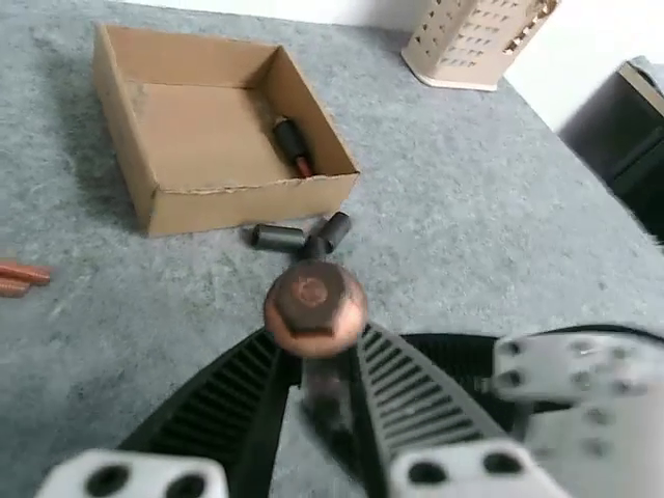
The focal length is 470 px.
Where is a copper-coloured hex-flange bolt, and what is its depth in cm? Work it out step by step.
Pixel: (314, 311)
Edge pixels: (264, 309), (366, 309)
Size in pixels = 366 − 264 = 102 px
Actual size ≈ 2.4 cm
Depth = focal length × actual size / size in pixels = 470 × 2.4 / 102 = 11.1 cm
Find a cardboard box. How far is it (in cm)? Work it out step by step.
Pixel: (192, 103)
Edge pixels: (111, 133), (319, 104)
Size in pixels = √((319 − 111)² + (133 − 104)²) = 210 px
Actual size ≈ 14.8 cm
Depth = focal length × actual size / size in pixels = 470 × 14.8 / 210 = 33.1 cm
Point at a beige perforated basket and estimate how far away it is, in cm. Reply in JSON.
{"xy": [464, 44], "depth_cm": 53.6}
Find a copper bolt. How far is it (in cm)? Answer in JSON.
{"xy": [12, 287], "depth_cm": 23.2}
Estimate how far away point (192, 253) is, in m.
0.285
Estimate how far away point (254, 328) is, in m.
0.274
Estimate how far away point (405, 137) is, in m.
0.420
